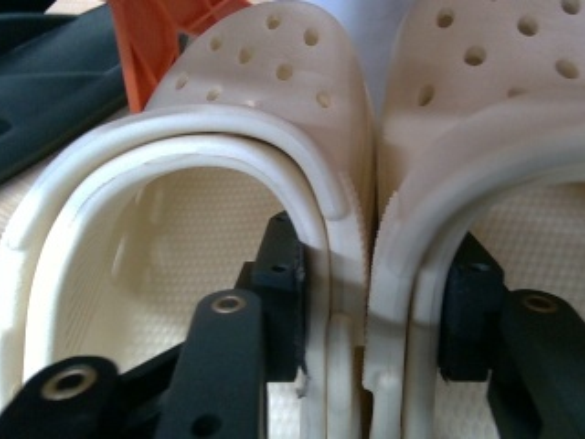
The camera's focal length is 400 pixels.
(1) Looking at this photo, what's the depth of the surface at 119,189?
Solution: About 9.8cm.
(2) Next: depth of the surface at 81,256 minus depth of the surface at 258,350.
Solution: About 4.4cm.
(3) Checking: how far is the surface at 68,191 from my camera right now?
Solution: About 9.7cm.
